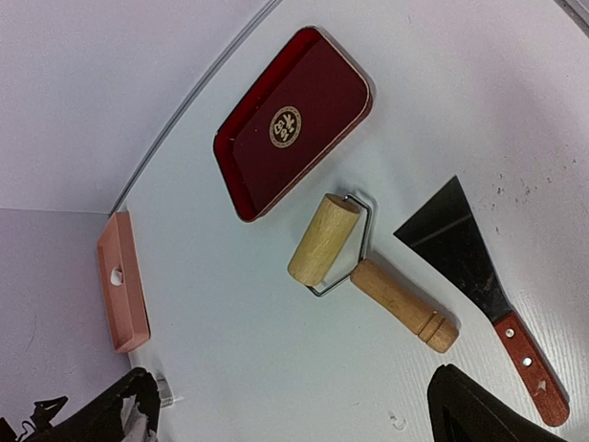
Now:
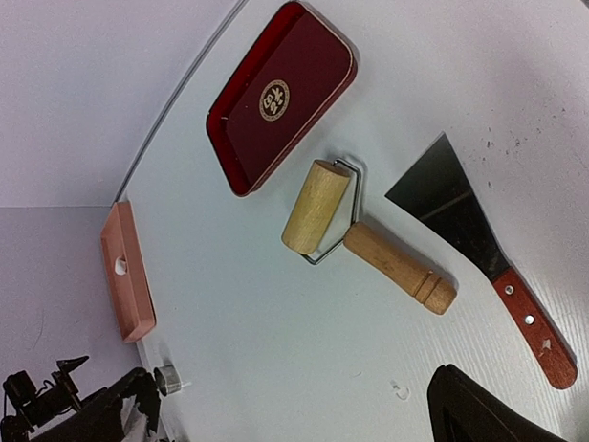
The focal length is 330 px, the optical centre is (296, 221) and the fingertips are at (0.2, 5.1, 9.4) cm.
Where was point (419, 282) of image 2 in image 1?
[424, 322]
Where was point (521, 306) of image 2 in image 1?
[520, 349]
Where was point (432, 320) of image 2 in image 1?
[433, 357]
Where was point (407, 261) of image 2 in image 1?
[413, 301]
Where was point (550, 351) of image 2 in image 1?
[544, 392]
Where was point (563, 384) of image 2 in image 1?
[556, 421]
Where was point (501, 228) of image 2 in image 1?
[506, 273]
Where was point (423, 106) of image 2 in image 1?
[436, 147]
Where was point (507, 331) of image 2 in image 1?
[504, 370]
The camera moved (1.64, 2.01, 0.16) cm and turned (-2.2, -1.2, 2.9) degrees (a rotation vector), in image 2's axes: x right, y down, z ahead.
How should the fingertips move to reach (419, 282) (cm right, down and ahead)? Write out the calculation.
In image 1: (424, 322)
Lens distortion: too large to triangulate
Estimated depth ≈ 26.5 cm
Right of the camera ≈ 10.5 cm
Down from the camera ≈ 5.1 cm
From the fingertips = (right, down, depth) - fingertips = (10.5, 5.1, 26.5) - (0.2, 5.1, 9.4) = (10.3, 0.0, 17.1) cm
Between the fingers? no
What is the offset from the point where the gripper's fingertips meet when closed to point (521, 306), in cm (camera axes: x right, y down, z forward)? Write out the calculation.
In image 1: (520, 349)
Lens distortion: too large to triangulate
Estimated depth ≈ 21.3 cm
Right of the camera ≈ 17.8 cm
Down from the camera ≈ 6.7 cm
From the fingertips = (right, down, depth) - fingertips = (17.8, 6.7, 21.3) - (0.2, 5.1, 9.4) = (17.6, 1.6, 11.9) cm
Between the fingers? no
